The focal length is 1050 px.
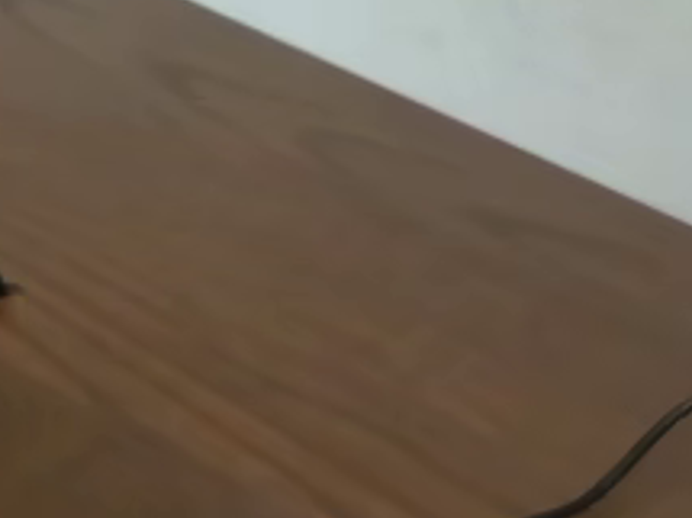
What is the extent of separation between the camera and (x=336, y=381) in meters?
0.401

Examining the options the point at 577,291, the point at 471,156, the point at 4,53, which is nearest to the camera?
the point at 577,291

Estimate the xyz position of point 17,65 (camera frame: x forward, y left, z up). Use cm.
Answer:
(55.3, 16.1, 9.7)

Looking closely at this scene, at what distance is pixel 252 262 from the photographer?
1.496 ft

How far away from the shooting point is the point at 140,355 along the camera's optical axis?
38.9 cm

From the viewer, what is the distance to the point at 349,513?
0.344m

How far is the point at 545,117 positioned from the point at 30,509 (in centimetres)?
39.3

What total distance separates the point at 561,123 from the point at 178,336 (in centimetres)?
30.0

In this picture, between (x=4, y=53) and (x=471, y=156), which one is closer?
(x=4, y=53)

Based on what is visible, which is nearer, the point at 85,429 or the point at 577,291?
the point at 85,429

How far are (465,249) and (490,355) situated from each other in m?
0.083

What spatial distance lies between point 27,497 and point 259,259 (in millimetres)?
162

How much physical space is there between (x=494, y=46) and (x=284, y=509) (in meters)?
0.354

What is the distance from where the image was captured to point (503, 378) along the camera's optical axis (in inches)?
16.81

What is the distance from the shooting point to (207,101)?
1.887ft

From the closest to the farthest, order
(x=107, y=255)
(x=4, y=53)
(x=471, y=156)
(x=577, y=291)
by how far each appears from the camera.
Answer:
(x=107, y=255) < (x=577, y=291) < (x=4, y=53) < (x=471, y=156)

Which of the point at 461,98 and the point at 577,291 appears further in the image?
the point at 461,98

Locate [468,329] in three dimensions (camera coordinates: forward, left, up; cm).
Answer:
(45.1, -5.4, -3.1)

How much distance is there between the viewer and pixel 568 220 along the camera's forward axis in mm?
563

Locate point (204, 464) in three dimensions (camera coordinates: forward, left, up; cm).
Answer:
(34.9, 4.4, -6.7)

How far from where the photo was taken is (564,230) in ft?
1.812

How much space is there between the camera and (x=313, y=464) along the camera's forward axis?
0.359 m

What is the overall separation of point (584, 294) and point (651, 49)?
0.162m
